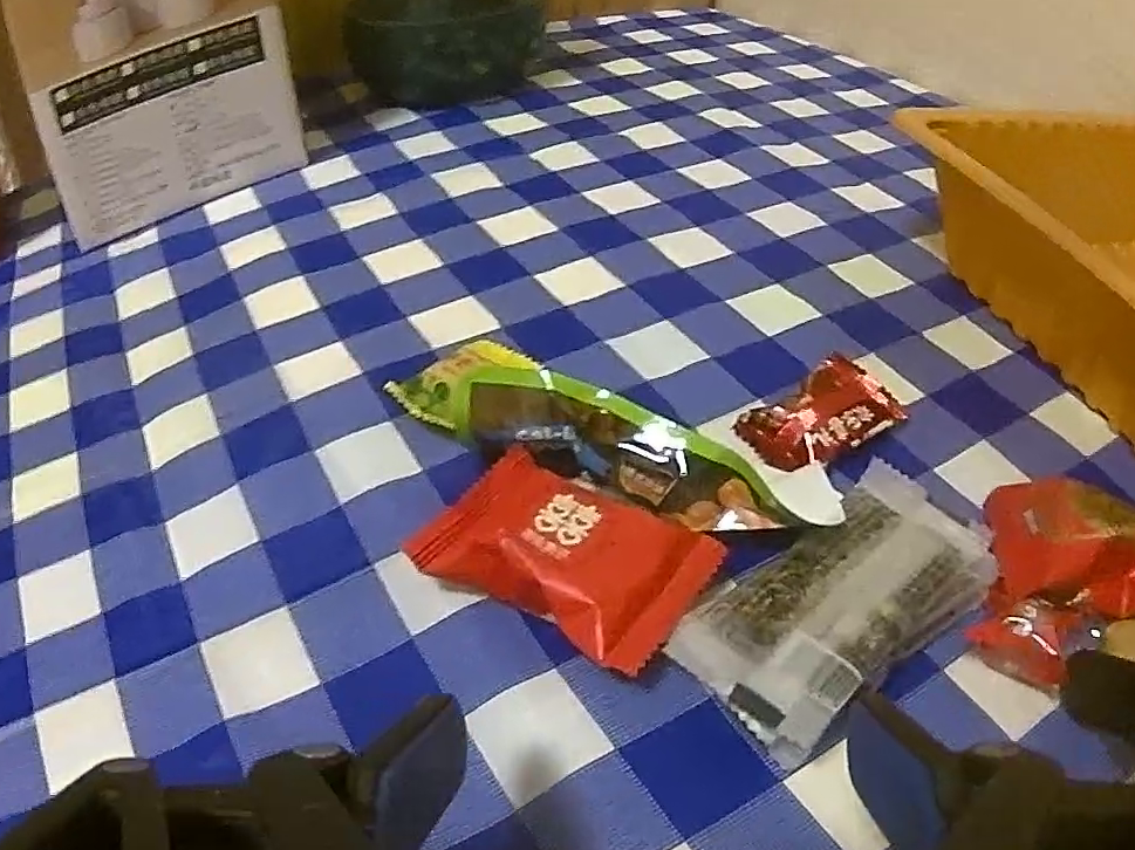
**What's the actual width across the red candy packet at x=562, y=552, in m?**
Approximately 0.04 meters.

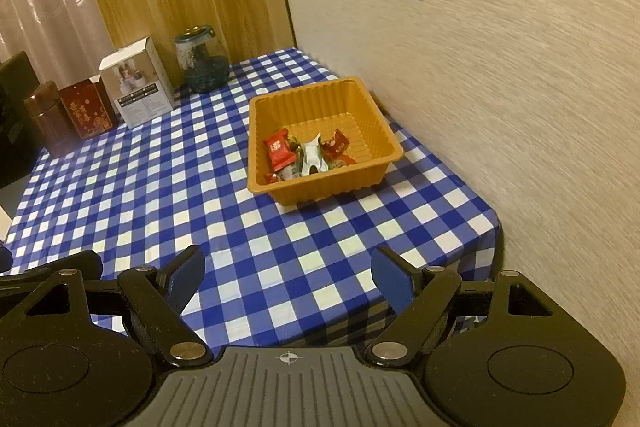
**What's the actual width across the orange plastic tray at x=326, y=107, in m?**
Approximately 0.22 meters.

